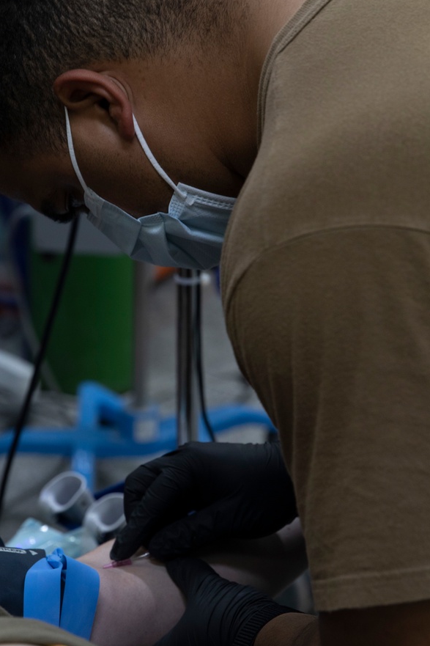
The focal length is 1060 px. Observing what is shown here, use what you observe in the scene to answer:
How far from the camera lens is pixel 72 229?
1.73 meters

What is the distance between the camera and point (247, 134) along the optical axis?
965mm

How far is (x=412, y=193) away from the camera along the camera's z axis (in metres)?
0.75

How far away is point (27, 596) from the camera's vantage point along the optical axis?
1006 mm

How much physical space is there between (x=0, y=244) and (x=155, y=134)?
90.2 inches

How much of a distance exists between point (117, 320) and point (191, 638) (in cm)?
172

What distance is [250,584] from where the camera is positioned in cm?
124

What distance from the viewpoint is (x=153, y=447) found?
7.98ft

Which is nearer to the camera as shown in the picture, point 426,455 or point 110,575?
point 426,455

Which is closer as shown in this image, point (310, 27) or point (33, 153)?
point (310, 27)

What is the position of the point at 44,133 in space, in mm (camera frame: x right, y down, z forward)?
(-162, -179, 1010)

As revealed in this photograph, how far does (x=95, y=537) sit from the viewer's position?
1.34 m

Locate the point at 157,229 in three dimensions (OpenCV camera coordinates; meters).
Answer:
(-0.06, -0.09, 1.08)

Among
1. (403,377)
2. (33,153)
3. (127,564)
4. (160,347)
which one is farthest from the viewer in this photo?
(160,347)

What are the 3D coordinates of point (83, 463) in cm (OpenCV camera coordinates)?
(-29, 31, 234)

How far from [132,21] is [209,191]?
173mm

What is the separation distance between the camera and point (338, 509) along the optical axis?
760mm

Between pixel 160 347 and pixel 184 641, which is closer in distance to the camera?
pixel 184 641

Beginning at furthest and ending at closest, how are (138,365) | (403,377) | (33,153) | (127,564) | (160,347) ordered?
(160,347), (138,365), (127,564), (33,153), (403,377)

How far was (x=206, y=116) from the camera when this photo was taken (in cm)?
98

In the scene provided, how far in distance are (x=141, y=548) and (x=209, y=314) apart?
2.13 metres

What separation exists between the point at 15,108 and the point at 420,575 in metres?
0.56

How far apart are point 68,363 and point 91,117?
71.8 inches
